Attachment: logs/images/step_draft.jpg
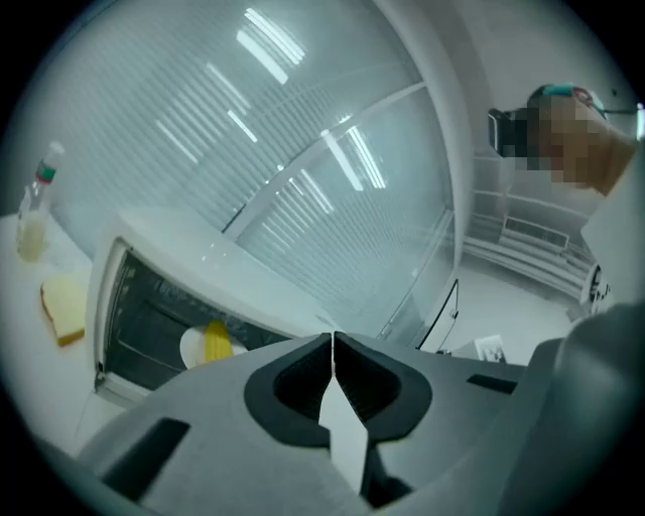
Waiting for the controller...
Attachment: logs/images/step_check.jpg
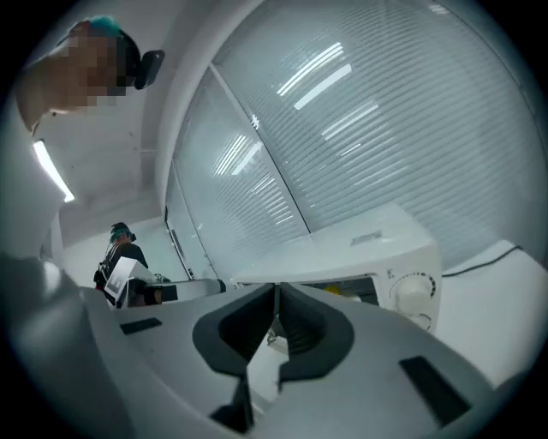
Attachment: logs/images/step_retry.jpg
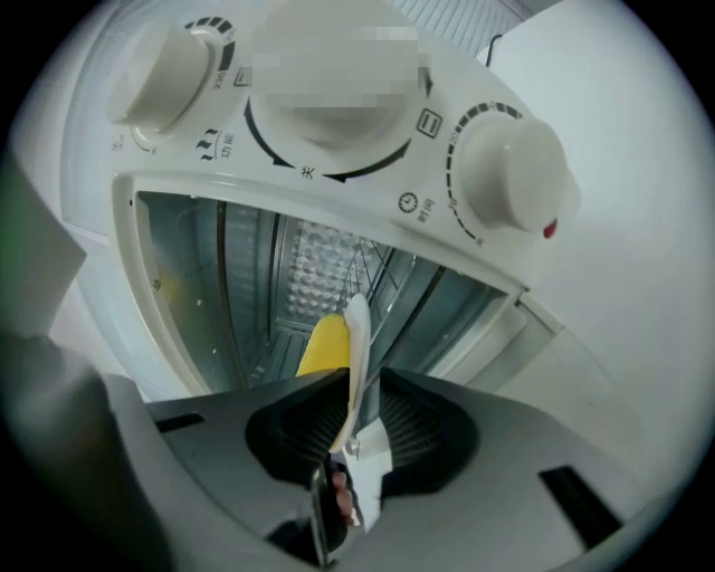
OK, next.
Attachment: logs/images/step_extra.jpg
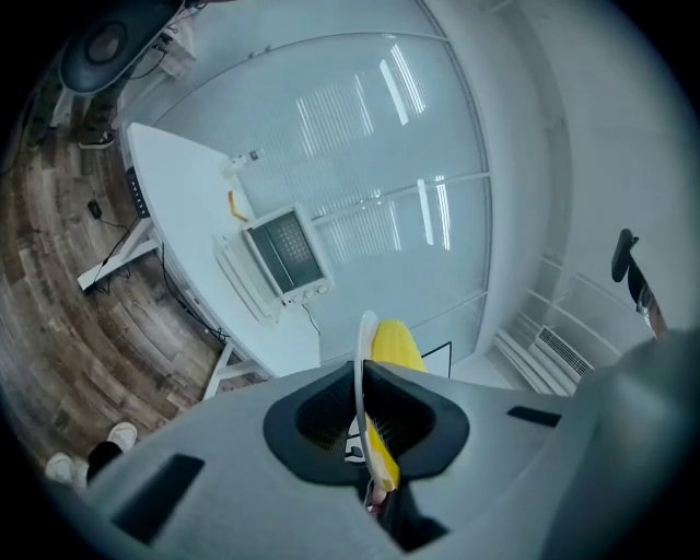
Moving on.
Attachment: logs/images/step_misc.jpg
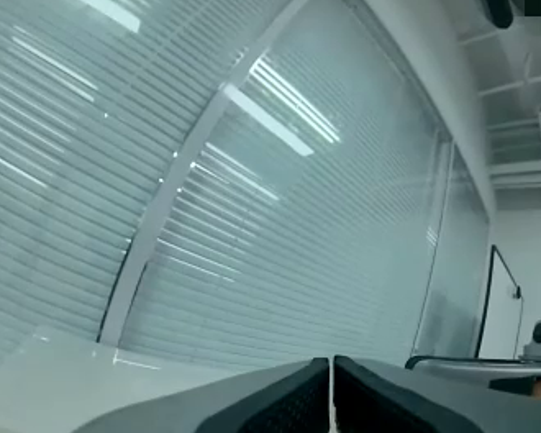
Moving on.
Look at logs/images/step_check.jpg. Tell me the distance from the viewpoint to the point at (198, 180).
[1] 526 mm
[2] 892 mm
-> [2]
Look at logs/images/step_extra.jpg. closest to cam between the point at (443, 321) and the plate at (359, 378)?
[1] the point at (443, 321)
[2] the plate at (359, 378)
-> [2]
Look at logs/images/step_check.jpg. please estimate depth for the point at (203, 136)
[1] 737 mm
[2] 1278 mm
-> [1]
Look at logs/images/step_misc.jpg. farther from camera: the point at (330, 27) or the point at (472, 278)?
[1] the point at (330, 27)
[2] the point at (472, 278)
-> [2]
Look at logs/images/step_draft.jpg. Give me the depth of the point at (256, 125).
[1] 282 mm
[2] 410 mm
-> [1]
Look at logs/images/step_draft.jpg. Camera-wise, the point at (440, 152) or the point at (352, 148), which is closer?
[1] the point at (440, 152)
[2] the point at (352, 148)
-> [2]
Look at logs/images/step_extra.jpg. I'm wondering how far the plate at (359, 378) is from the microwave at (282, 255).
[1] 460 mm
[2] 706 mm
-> [2]
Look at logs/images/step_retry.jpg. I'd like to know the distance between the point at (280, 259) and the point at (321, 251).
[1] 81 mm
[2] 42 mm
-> [1]
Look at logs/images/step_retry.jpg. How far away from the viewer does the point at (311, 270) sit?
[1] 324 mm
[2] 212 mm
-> [1]
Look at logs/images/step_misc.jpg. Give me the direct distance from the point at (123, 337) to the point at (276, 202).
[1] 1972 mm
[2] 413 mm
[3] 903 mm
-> [2]
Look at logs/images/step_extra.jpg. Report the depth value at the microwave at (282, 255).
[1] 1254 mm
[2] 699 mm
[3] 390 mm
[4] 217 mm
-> [2]
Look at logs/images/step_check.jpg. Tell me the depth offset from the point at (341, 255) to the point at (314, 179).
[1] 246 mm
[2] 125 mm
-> [1]
